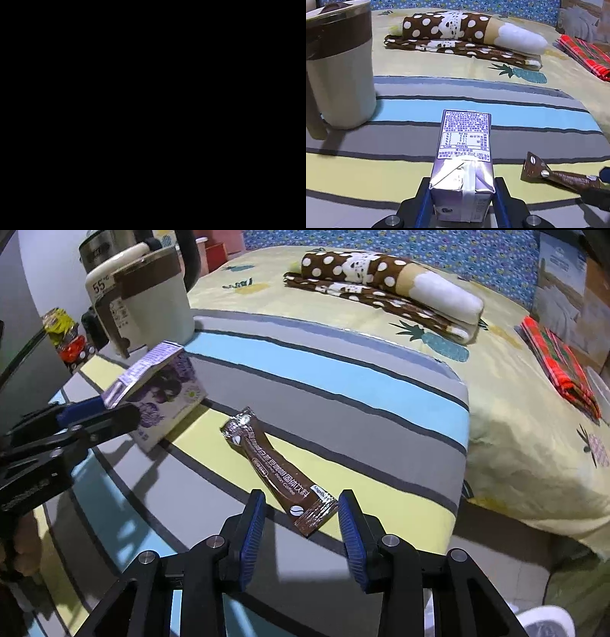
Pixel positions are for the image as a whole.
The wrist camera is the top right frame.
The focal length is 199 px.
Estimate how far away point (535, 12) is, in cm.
112.1
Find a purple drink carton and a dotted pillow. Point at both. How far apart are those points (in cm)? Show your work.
Purple drink carton: at (463, 163), depth ≈ 11.5 cm
Dotted pillow: at (466, 34), depth ≈ 54.8 cm
Gap across the image ≈ 30.9 cm
Depth gap = 54.8 - 11.5 = 43.3 cm
Straight-line distance = √(gap across the image² + depth gap²) = √(30.9² + 43.3²) = 53.2 cm
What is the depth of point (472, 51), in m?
0.562
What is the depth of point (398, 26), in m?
0.527
